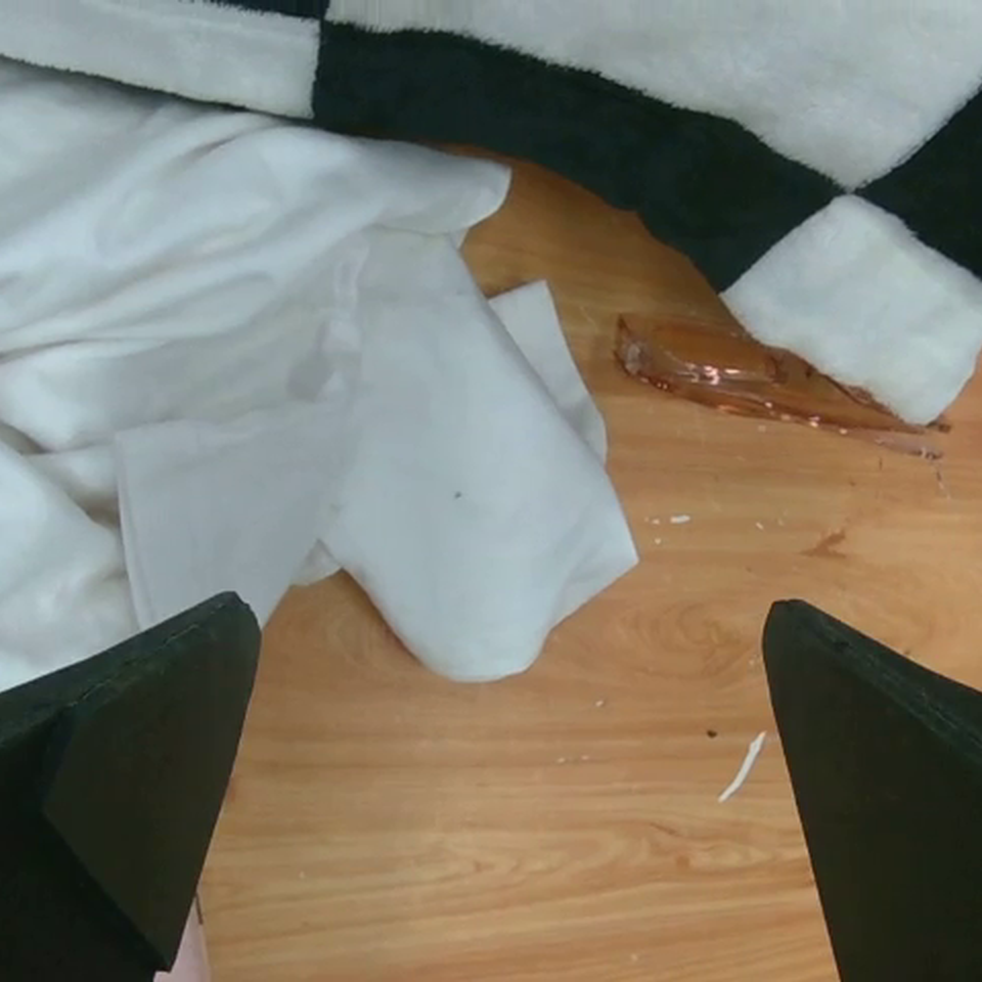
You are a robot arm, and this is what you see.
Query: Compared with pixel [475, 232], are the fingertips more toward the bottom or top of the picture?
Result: Bottom.
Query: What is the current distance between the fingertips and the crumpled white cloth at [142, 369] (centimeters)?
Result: 14.5 cm.
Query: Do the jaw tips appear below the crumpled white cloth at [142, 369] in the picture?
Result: Yes.
